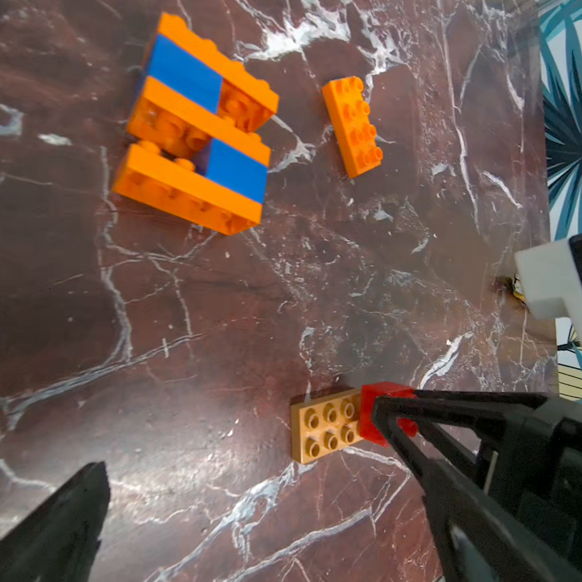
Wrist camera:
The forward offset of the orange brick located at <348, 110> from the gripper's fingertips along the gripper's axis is 0.20 metres.
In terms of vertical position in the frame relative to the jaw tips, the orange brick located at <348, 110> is further up.
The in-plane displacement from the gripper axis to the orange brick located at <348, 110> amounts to 0.06 metres to the right and 0.09 metres up.
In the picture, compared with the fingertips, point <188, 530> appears lower.
